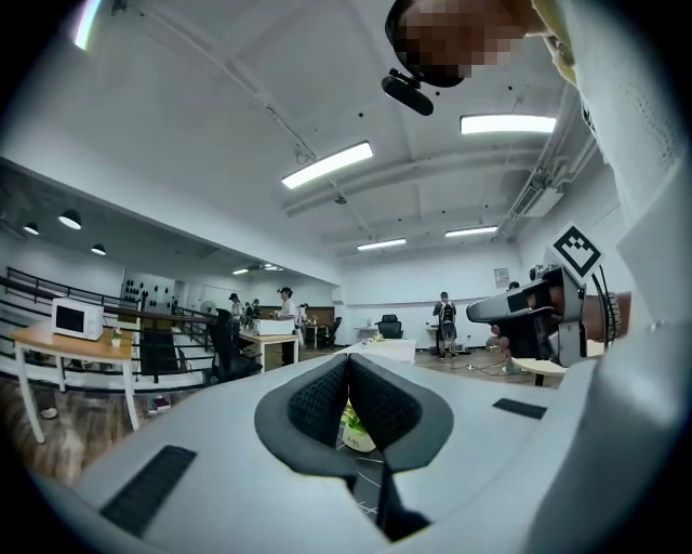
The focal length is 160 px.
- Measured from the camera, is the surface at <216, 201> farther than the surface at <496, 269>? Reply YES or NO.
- NO
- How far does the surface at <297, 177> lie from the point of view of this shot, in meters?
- 1.91 m
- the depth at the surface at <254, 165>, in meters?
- 2.39 m
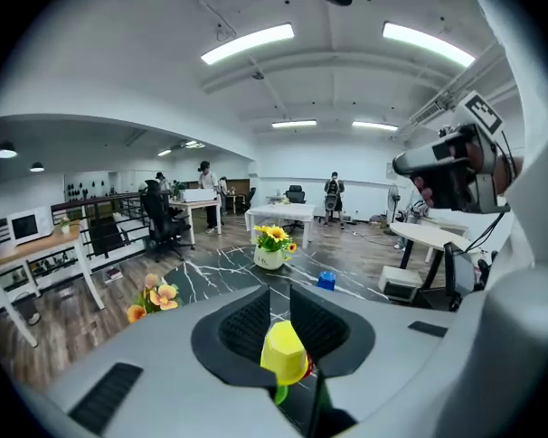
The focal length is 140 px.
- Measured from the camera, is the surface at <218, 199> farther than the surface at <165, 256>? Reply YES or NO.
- YES
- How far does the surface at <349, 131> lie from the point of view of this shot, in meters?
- 3.98 m
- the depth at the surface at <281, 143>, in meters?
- 4.97 m
